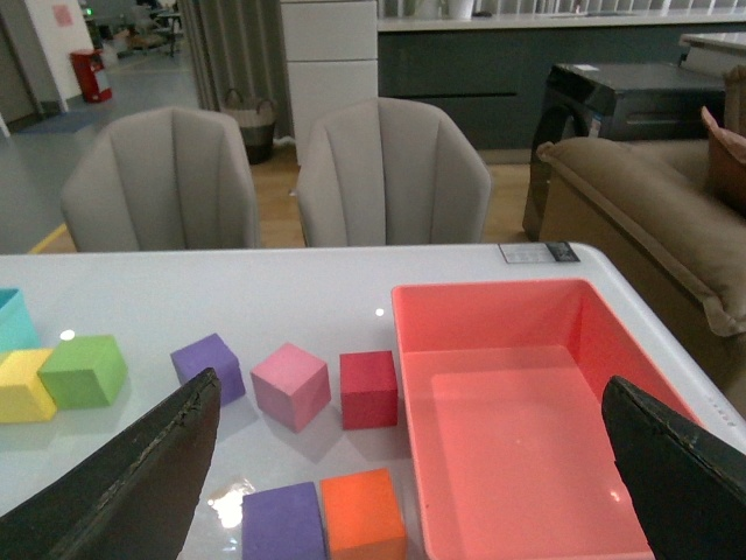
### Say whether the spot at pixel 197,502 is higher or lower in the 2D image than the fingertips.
In the 2D image, the spot at pixel 197,502 appears lower than the fingertips.

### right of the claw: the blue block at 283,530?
no

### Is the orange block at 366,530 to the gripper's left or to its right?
It's left for the orange block at 366,530.

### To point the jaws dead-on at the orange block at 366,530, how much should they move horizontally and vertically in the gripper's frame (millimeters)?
The gripper should go 14 mm to the left and 269 mm down.

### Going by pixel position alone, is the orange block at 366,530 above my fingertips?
No.

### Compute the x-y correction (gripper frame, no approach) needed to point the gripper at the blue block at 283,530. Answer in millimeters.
In gripper coordinates, pointing the fingers straight at the blue block at 283,530 calls for a shift of 79 mm to the left and 278 mm down.

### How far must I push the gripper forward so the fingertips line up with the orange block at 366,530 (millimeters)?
That'd be 136 mm.

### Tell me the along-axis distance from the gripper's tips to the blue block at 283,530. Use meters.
Something like 0.141 m.

